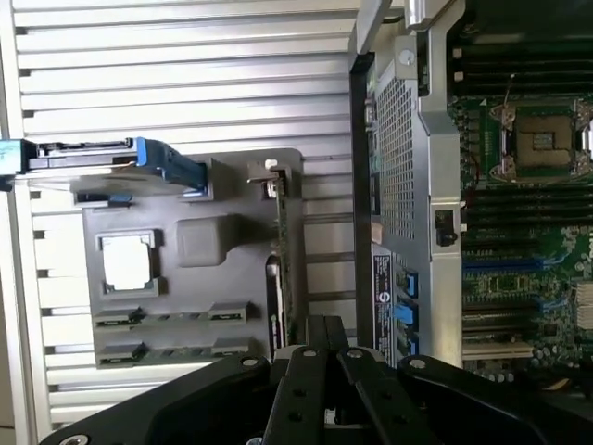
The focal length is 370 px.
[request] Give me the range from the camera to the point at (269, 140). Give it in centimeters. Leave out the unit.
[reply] 36.7
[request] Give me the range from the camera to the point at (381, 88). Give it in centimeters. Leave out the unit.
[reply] 29.0
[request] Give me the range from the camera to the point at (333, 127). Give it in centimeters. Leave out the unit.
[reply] 36.8
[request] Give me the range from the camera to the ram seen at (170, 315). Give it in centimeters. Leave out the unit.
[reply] 35.6
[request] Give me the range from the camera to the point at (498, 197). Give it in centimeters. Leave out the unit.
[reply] 34.6
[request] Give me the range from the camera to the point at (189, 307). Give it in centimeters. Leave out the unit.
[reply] 36.3
